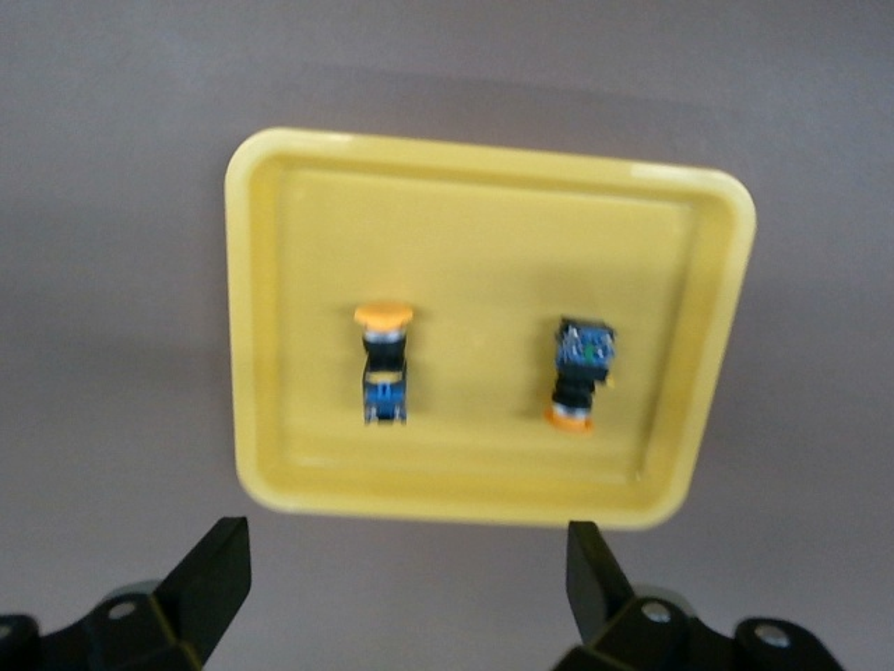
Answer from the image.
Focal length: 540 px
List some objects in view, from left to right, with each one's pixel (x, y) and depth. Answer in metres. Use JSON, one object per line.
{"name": "yellow tray", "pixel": [489, 246], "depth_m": 0.368}
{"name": "blue toy figure", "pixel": [585, 350], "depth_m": 0.366}

